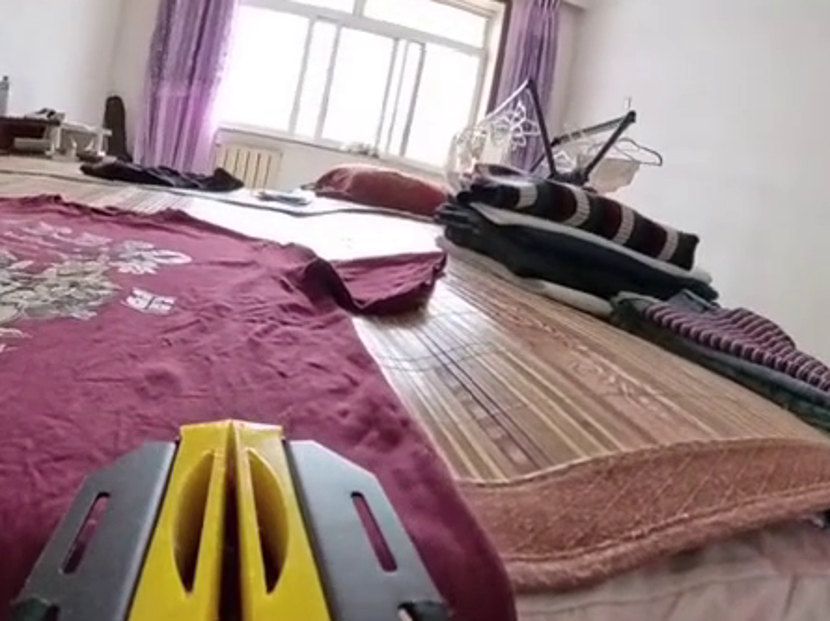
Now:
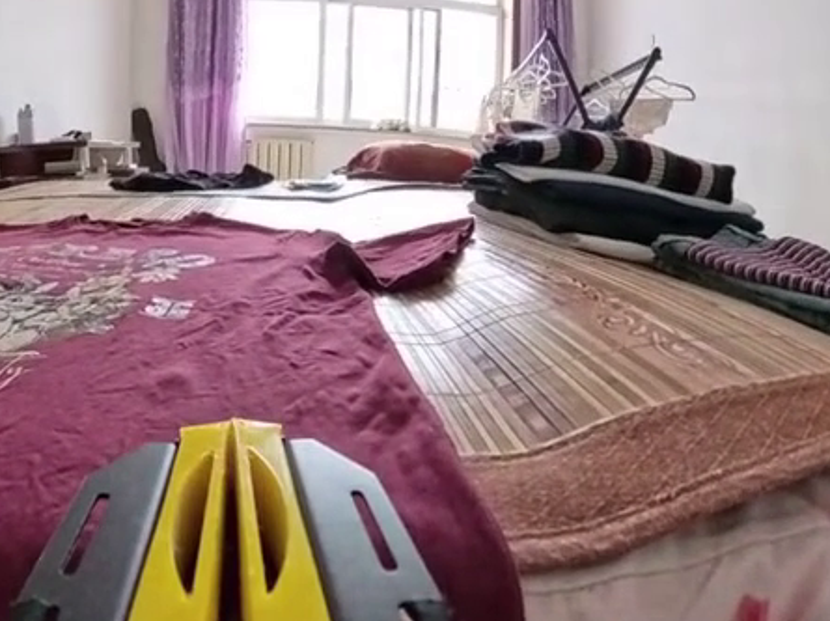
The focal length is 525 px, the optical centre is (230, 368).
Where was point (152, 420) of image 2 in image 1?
[144, 415]
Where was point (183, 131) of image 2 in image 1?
[156, 125]
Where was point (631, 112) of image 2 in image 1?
[597, 169]
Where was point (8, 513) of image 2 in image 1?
[3, 500]
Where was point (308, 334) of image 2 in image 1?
[293, 345]
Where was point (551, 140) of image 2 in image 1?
[528, 188]
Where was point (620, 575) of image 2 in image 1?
[595, 601]
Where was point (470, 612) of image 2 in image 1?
[469, 618]
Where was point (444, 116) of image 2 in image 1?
[413, 148]
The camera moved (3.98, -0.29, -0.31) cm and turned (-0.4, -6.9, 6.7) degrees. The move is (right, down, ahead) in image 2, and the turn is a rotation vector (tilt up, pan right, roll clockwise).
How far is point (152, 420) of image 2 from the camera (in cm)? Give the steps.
Same point in image 1: (144, 415)
Lens distortion: small
Without the rotation = (144, 415) rotated by (0.4, 6.9, -6.7) degrees = (214, 417)
Parallax in x = 214 − 152 = 62 px
Pixels from centre = 214 − 230 = -16 px
Depth = (focal length × move right − pixels from centre × move ahead) ÷ parallax = (525 × 3.98 − (-16) × (-0.31)) ÷ 62 = (2089.5 − 4.96) ÷ 62 = 2084.54 ÷ 62 = 33.6 cm
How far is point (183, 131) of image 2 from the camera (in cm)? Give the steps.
Same point in image 1: (156, 125)
Lens distortion: too large to triangulate
Depth by eye ≈ 502.6 cm
